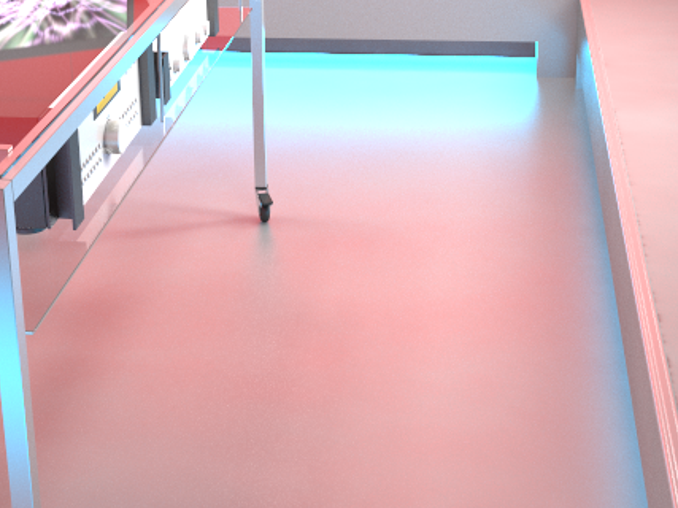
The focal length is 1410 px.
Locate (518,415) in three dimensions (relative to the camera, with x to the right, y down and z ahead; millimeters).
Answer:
(279, 251, 2291)

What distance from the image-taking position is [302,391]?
2.35 m

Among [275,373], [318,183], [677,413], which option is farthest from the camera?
[318,183]

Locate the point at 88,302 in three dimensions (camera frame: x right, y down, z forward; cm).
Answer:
(-47, 9, 265)

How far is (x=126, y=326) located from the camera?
2.56 metres

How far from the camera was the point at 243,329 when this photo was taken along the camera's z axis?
8.37 feet

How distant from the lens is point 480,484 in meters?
2.11

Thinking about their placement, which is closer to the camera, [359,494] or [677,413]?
[677,413]

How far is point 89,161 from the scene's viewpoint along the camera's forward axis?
70.8 inches

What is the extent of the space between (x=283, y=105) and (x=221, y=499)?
1814mm

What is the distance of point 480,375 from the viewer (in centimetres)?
241

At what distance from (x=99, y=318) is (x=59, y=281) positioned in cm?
99

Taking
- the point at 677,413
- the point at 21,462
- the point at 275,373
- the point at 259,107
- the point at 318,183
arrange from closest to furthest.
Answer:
the point at 21,462, the point at 677,413, the point at 275,373, the point at 259,107, the point at 318,183

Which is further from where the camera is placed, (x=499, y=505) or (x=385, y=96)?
(x=385, y=96)

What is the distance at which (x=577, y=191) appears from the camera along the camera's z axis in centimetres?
316

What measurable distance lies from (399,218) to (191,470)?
3.39ft

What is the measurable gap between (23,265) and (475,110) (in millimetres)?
2178

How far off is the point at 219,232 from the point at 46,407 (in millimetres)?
753

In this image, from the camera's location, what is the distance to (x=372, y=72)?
399cm

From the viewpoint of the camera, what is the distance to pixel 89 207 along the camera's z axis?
1.82 m

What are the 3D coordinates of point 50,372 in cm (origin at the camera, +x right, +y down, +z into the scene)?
(-50, 20, 240)

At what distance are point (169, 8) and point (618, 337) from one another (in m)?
1.02

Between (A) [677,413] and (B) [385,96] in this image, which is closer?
(A) [677,413]
